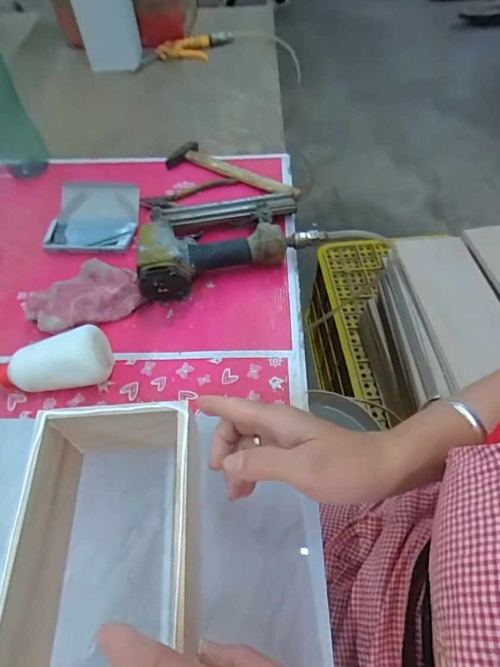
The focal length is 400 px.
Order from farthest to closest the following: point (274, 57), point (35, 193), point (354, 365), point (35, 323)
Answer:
point (274, 57) → point (354, 365) → point (35, 193) → point (35, 323)

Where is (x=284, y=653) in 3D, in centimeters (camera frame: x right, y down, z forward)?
(2.7, 24.4, 30.6)

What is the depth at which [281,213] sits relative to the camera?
1.961 ft

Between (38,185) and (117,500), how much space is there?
0.570 m

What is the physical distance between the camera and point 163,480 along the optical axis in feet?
1.258

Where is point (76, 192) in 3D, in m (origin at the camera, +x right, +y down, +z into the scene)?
(-0.270, -0.218, 0.621)

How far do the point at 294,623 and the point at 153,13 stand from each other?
1193 mm

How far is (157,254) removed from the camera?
49.4 centimetres

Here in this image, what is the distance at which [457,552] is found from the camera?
203 mm

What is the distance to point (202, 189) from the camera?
0.651m

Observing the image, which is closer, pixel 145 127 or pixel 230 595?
pixel 230 595

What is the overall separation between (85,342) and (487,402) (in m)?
0.387

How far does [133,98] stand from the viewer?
0.879 meters

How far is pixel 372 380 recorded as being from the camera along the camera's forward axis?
87.6 cm

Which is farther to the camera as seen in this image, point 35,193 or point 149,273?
point 35,193

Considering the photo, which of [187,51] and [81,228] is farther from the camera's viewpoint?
[187,51]

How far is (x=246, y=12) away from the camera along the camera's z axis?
1.102 meters

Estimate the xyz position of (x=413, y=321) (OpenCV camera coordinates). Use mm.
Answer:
(275, -19, 673)

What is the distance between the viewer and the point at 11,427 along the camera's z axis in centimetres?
42.2

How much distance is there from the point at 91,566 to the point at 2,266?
45.5cm

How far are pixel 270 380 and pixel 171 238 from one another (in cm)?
22.5

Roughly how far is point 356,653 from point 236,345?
0.310 metres

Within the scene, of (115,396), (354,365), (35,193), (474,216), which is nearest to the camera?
(115,396)
